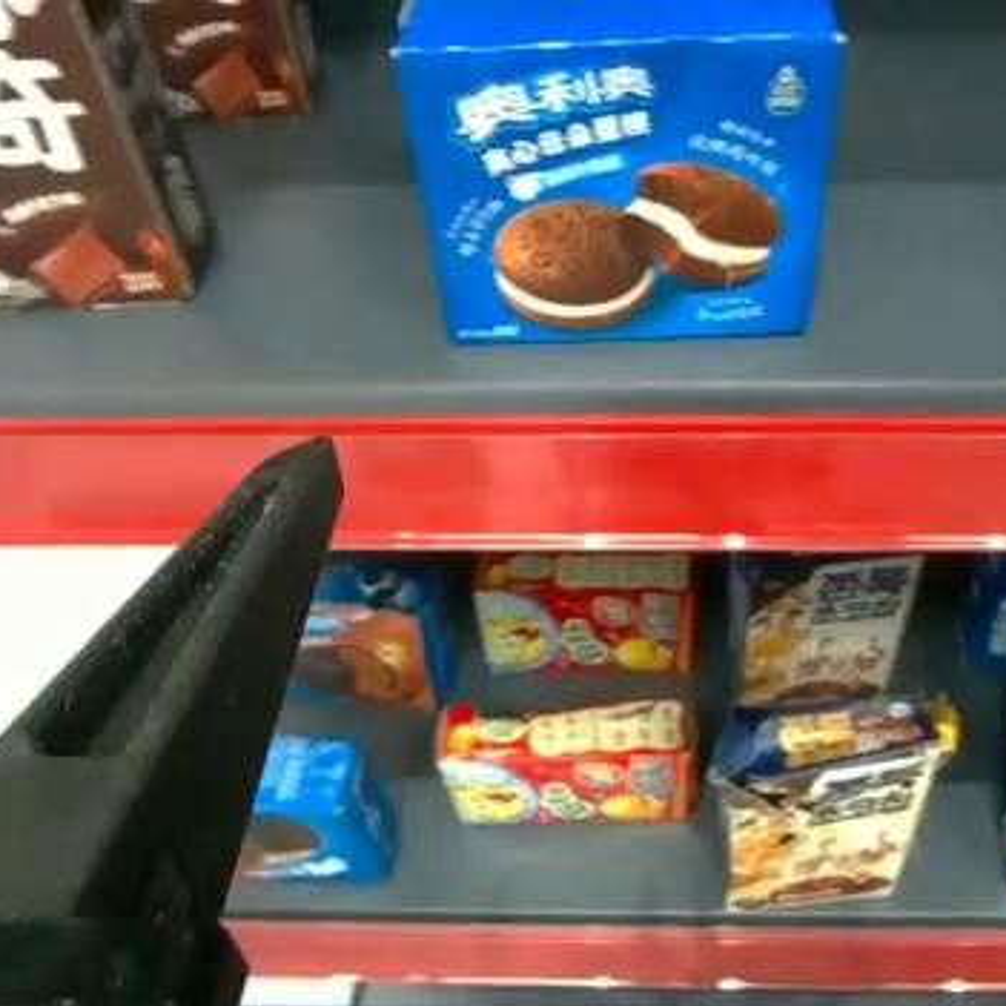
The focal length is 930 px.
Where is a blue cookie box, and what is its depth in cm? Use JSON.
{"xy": [723, 67], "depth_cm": 21.9}
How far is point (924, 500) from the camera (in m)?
0.260
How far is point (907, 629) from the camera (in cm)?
64.7
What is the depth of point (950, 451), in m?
0.253
